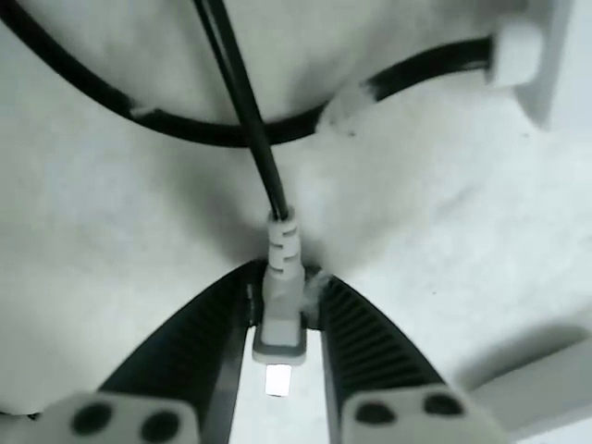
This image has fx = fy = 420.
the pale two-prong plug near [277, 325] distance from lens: 109 millimetres
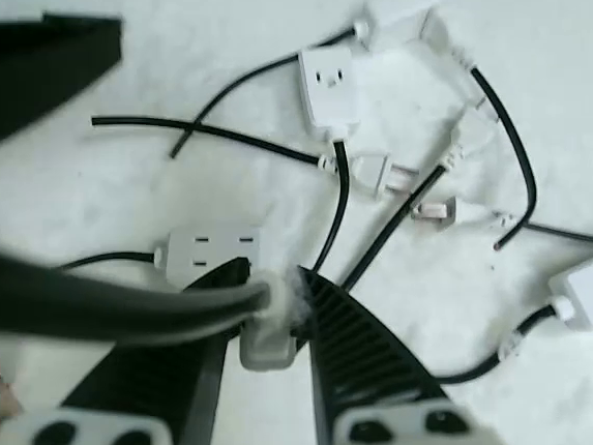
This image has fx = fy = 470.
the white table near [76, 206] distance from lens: 255 millimetres
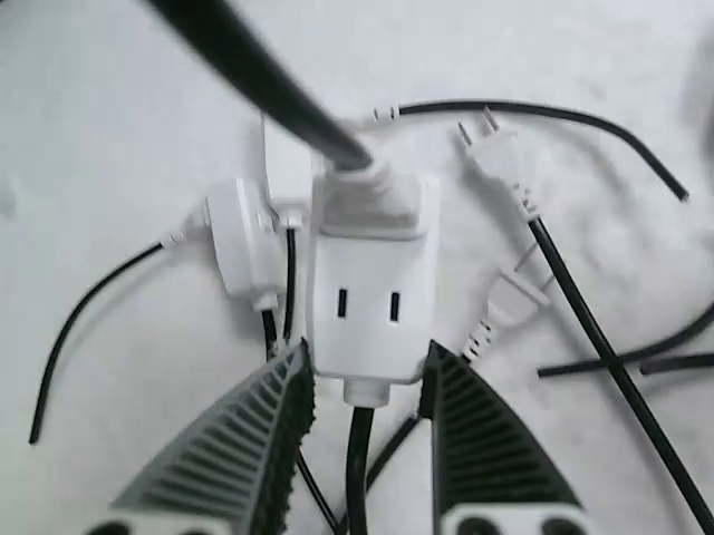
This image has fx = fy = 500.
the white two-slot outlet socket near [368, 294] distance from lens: 117 millimetres
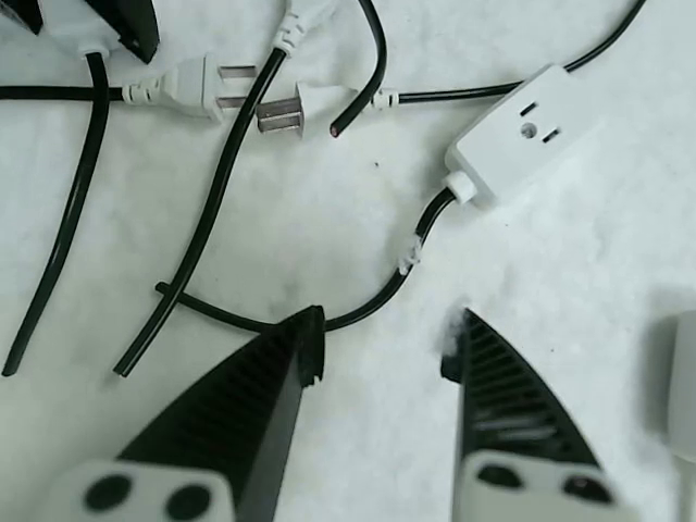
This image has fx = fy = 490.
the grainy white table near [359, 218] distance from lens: 185 millimetres
